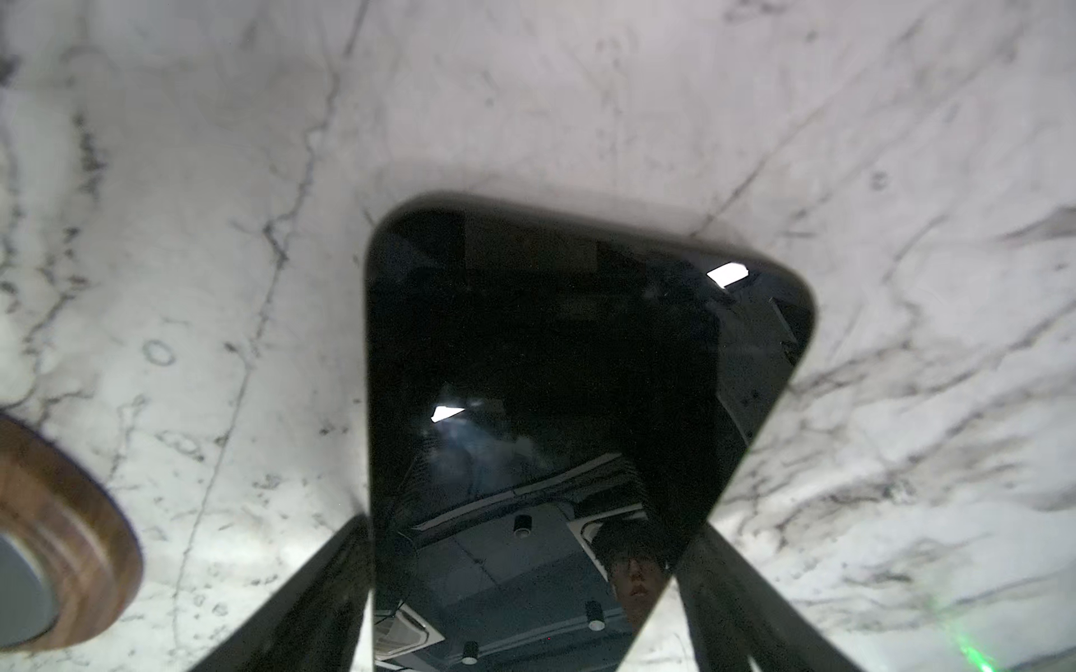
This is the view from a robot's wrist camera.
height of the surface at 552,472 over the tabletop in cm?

0.0

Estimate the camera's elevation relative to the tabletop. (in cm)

6.1

